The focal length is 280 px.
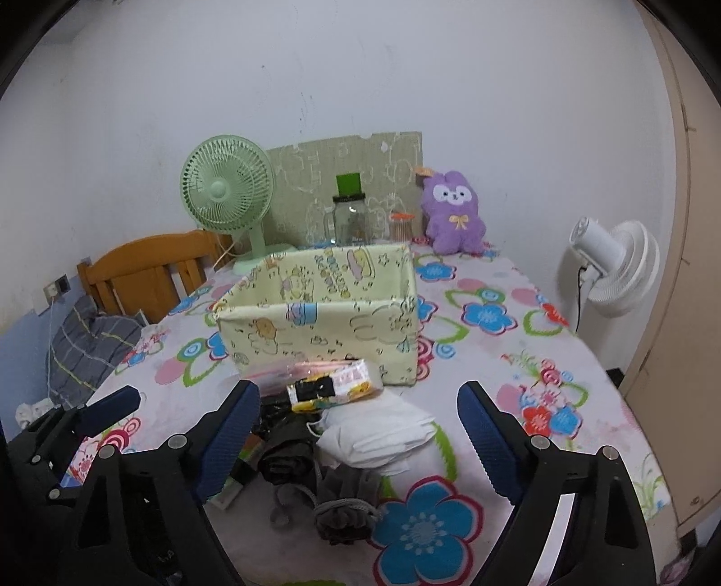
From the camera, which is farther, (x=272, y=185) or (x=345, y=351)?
(x=272, y=185)

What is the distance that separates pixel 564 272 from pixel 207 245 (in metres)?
1.112

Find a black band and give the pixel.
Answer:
(316, 388)

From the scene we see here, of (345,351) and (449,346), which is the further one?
(449,346)

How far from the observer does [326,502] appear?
0.464ft

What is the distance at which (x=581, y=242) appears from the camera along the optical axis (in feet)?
1.685

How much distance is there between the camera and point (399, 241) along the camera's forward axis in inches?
25.59

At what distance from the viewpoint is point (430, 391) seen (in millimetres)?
259

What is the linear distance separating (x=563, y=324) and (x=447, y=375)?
0.205m

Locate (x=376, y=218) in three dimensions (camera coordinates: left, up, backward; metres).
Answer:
(-0.047, 0.236, -0.700)

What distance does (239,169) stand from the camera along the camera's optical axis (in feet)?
1.471

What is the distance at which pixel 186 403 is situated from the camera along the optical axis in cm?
26.7

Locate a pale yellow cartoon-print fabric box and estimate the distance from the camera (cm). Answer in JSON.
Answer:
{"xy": [316, 333], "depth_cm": 24.3}

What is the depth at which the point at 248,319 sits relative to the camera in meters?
0.239

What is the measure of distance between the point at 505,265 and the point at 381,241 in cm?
32.0

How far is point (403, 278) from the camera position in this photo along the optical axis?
315mm

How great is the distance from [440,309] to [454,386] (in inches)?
5.86

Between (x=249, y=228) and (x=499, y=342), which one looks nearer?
(x=499, y=342)

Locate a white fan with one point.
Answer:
(617, 265)

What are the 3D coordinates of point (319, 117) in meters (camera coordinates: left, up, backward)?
(0.098, 0.481, -0.575)
